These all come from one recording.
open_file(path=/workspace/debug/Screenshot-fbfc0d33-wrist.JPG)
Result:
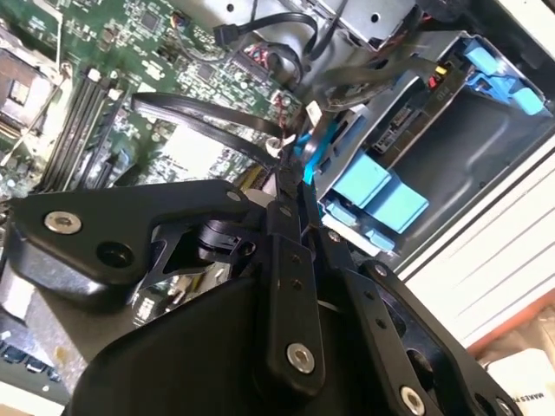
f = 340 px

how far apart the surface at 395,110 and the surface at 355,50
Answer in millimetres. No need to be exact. 136
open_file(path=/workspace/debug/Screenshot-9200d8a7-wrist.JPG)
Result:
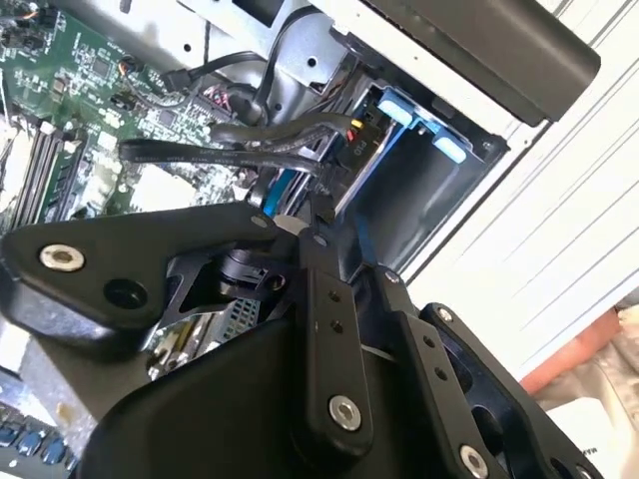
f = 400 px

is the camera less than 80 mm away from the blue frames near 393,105 no
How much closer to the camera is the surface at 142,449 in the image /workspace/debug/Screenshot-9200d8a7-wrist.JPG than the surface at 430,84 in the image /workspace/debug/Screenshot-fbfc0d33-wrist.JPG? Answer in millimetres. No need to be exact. 115
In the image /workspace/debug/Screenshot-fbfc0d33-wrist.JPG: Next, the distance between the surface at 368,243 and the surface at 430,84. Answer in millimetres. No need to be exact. 97
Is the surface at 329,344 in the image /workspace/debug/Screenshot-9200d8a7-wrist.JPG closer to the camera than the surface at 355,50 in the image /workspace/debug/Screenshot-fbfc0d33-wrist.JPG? yes
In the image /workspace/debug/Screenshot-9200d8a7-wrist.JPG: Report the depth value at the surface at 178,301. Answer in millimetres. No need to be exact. 91
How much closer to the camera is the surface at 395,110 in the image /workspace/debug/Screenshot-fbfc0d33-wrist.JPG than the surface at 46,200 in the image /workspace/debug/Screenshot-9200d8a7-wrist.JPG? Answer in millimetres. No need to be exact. 139
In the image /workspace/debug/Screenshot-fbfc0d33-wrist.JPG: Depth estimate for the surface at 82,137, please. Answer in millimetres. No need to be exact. 315
